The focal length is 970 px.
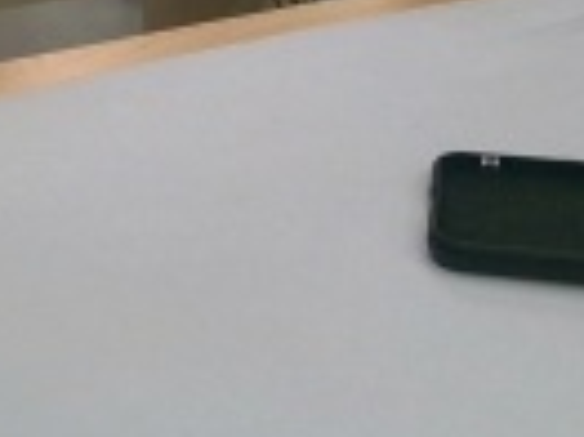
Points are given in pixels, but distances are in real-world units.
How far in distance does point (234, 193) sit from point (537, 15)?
30.2 centimetres

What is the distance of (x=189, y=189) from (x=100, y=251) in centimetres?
5.8

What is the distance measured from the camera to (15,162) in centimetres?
39.9

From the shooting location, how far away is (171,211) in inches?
14.61

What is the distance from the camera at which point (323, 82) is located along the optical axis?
19.42 inches

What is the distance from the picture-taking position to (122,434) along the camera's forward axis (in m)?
0.264

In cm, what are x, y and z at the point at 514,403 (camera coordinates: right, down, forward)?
(6.1, 5.0, 28.5)

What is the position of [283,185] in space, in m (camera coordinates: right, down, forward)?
(-0.004, -0.014, 0.395)

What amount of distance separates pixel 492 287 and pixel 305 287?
0.062 m

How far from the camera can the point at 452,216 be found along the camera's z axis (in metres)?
0.365

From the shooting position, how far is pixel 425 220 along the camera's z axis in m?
0.373

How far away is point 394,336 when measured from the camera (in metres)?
0.309

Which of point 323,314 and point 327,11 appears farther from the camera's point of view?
point 327,11

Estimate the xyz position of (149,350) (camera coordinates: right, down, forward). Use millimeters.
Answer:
(-44, 39, 296)

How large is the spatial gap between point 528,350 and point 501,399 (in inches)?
1.06

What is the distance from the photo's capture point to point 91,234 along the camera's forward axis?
0.353m

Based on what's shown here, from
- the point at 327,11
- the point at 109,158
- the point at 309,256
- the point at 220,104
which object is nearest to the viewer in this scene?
the point at 309,256

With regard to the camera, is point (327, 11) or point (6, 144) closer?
point (6, 144)

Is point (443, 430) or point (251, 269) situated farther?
point (251, 269)

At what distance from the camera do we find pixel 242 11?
1828 mm

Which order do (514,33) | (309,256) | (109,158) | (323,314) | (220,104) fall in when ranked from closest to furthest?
1. (323,314)
2. (309,256)
3. (109,158)
4. (220,104)
5. (514,33)

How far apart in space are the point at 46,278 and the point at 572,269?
17.8 centimetres

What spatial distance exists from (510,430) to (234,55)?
0.300m
